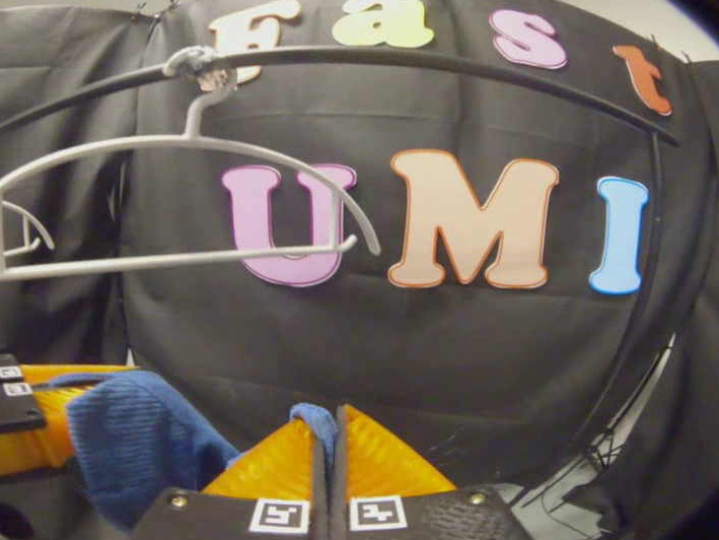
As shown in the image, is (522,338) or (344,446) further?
(522,338)

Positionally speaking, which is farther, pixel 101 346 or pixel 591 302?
pixel 101 346

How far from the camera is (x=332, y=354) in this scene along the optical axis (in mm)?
719

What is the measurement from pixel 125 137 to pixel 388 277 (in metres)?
0.831

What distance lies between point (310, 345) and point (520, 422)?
595 mm

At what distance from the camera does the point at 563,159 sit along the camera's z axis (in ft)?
1.809

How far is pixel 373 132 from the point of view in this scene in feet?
1.989

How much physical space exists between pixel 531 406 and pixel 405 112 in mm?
826

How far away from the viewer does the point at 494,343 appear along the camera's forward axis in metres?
0.657

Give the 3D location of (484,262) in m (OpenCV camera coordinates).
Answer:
(0.254, -0.018, 0.626)

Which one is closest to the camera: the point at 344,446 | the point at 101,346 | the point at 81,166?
the point at 344,446

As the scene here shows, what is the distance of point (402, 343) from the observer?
0.690 metres

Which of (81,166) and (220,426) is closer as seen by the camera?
(81,166)

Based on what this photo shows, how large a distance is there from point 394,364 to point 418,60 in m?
0.658

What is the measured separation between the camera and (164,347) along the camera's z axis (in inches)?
30.60

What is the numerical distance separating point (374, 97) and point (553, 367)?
79.6 centimetres

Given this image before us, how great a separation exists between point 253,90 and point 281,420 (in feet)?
3.129

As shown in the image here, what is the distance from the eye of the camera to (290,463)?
8.8 centimetres

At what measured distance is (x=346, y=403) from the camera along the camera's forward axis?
0.734m

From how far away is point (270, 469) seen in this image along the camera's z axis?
0.083 meters

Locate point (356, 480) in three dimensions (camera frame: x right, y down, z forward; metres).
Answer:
(0.001, 0.072, 0.079)

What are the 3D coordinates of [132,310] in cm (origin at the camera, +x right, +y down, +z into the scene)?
(-65.7, 13.0, 76.9)

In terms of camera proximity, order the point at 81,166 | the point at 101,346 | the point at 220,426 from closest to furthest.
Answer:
the point at 81,166 < the point at 101,346 < the point at 220,426
